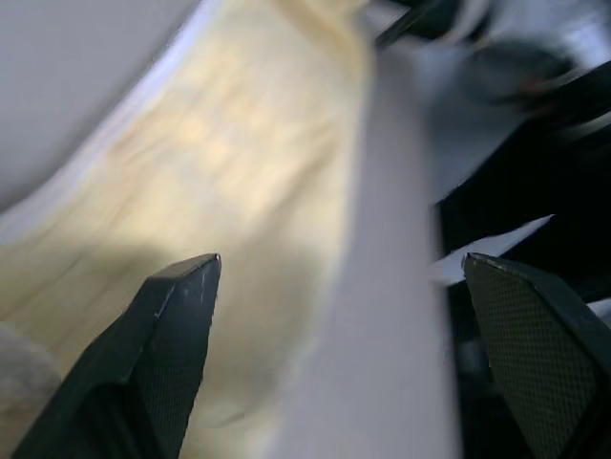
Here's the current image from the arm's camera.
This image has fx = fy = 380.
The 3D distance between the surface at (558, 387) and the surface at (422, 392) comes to 5.3 in.
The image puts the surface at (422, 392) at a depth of 7.4 in.
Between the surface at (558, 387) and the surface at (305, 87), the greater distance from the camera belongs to the surface at (305, 87).
